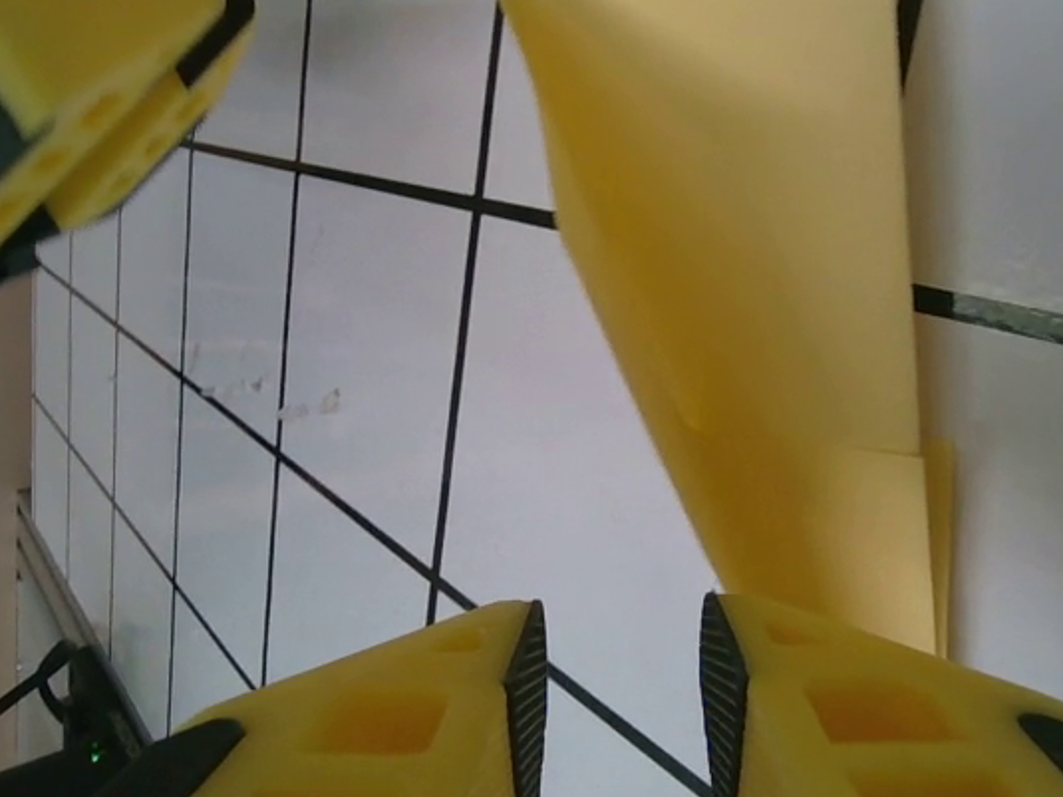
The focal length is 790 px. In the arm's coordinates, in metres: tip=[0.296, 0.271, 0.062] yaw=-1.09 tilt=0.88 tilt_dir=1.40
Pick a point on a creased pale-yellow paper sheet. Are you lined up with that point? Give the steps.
Creased pale-yellow paper sheet: pixel (708, 30)
Where the gripper would land if lowered vertically: (830, 560)
Gap right in the image ≈ -0.018 m
Gap up in the image ≈ 0.091 m
Image right, in the arm's axes = (cos(yaw), sin(yaw)) = (cos(-1.09), sin(-1.09)) = (0.462, -0.887)
Image up, in the arm's axes = (-sin(yaw), cos(yaw)) = (0.887, 0.462)
Move = gap right × image right + gap up × image up = -0.018 × (0.462, -0.887) + 0.091 × (0.887, 0.462) = (0.072, 0.058) m
New position = tip + move = (0.296, 0.271) + (0.072, 0.058) = (0.368, 0.329) m
Distance to move = √(0.072² + 0.058²) = 0.092 m
Lined up (within 0.02 m)? 0.092 ≥ 0.02, so no
